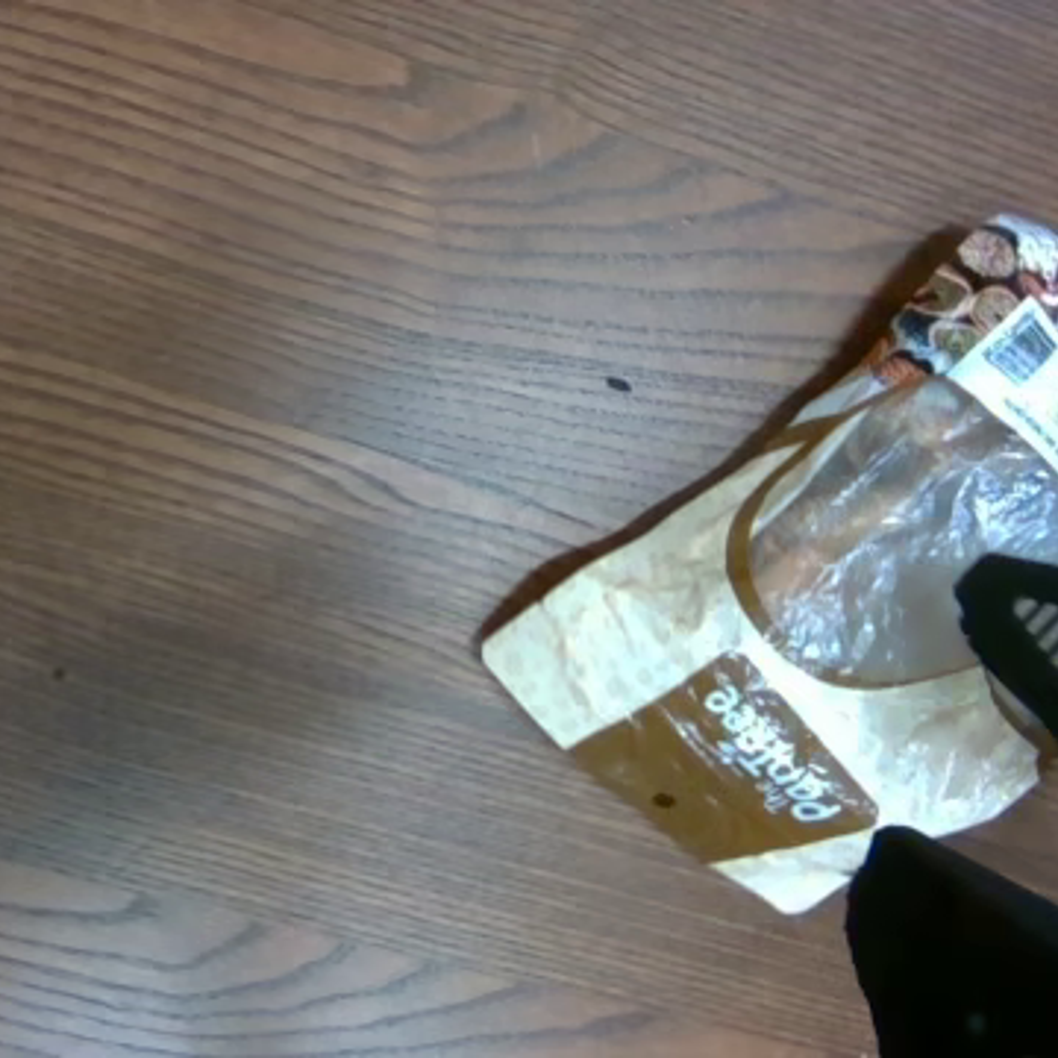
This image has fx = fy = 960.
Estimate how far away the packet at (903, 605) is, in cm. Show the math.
Actual size ~ 12.5 cm
Edges: (769, 445), (1035, 762)
Size in pixels = sqrt((1035 - 769)**2 + (762 - 445)**2) = 414 px
Distance = focal length * actual size / size in pixels = 960 * 12.5 / 414 = 29.0 cm
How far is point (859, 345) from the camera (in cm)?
32.2
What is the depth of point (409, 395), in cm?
31.0
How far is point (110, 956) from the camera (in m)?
0.316
